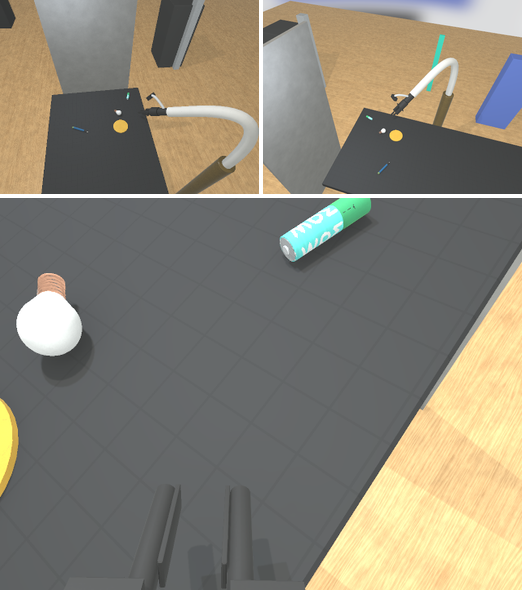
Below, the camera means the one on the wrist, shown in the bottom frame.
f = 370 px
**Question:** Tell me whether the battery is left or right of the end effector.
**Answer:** right

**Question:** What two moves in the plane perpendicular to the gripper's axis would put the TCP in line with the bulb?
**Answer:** left 0.078 metres / up 0.042 metres

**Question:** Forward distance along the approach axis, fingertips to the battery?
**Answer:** 0.107 metres

